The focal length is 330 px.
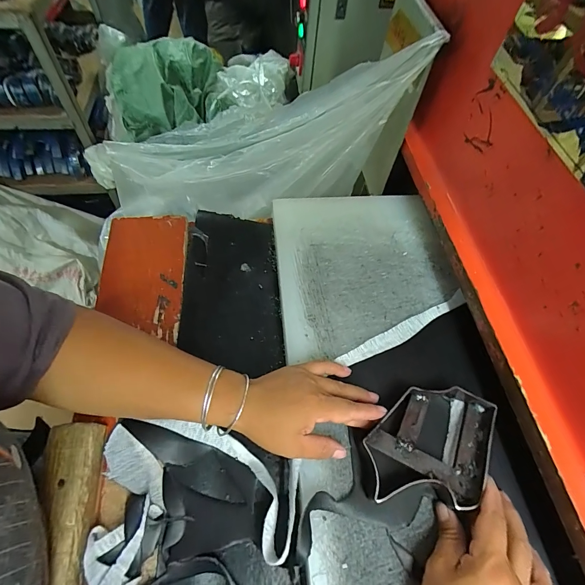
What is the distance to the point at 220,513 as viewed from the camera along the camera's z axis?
0.342m

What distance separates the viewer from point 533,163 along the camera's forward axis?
12.67 inches

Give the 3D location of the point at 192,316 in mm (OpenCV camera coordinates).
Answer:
(-134, 33, 447)

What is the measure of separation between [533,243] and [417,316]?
0.151m

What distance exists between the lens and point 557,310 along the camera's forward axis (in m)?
0.307

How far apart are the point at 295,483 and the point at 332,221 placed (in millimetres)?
355

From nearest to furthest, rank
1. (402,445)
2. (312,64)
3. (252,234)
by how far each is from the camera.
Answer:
(402,445) → (252,234) → (312,64)

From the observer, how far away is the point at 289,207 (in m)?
0.528

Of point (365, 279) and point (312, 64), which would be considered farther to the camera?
point (312, 64)

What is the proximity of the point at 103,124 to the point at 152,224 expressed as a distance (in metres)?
0.979

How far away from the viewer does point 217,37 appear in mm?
1971

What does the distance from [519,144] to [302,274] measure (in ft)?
0.909

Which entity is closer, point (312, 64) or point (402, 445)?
point (402, 445)

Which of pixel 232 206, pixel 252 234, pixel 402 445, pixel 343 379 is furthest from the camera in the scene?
pixel 232 206

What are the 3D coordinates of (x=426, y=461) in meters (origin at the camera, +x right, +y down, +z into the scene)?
(0.134, 0.170, 0.333)

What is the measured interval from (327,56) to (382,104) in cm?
62.0

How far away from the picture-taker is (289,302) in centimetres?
43.9

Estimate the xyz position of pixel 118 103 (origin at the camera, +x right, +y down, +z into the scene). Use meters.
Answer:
(-0.483, -0.525, 0.922)

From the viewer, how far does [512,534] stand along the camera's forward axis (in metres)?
0.298

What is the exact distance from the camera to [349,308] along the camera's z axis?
43.8 cm

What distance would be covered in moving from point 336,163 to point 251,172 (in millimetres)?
133

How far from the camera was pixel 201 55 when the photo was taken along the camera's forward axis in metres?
0.918
